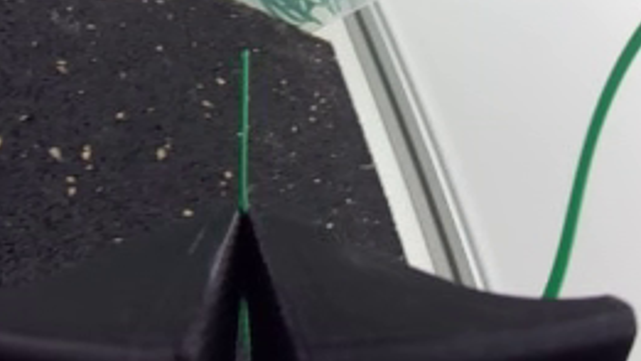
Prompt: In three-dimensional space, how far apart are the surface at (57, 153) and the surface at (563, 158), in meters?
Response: 0.469 meters

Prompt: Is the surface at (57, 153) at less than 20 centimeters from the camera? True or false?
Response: false

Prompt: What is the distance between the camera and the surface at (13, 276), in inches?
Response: 8.0 inches

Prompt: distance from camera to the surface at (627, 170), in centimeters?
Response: 49.1 centimeters

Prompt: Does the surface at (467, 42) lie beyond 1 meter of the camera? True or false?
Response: false

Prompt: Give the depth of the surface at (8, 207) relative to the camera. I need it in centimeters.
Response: 21.3 centimeters

